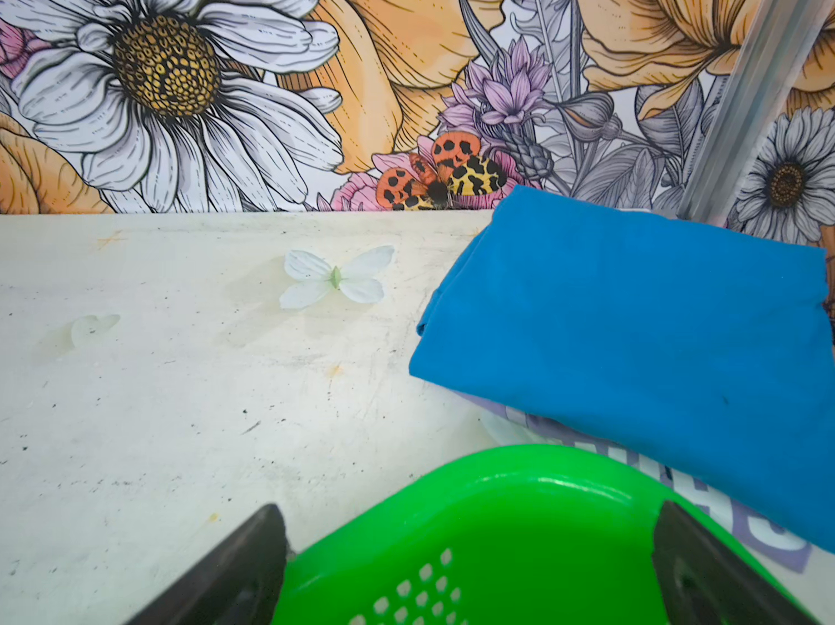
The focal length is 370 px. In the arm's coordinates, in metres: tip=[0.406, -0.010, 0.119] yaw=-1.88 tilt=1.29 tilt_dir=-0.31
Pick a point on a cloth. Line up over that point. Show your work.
Cloth: pixel (641, 327)
Spot straight below the gripper: (466, 621)
Error right in the picture ≈ 0.111 m
Error up in the picture ≈ 0.131 m
Picture right, in the arm's axes = (cos(yaw), sin(yaw)) = (cos(-1.88), sin(-1.88)) = (-0.304, -0.953)
Picture up, in the arm's axes = (-sin(yaw), cos(yaw)) = (0.953, -0.304)
Move = error right * picture right + error up * picture up = 0.111 * (-0.304, -0.953) + 0.131 * (0.953, -0.304) = (0.091, -0.146) m
New position = tip + move = (0.406, -0.010) + (0.091, -0.146) = (0.497, -0.156) m
Distance to move = sqrt(0.091^2 + (-0.146)^2) = 0.172 m
Lined up before moving (within 0.02 m)? 0.172 >= 0.02, so no
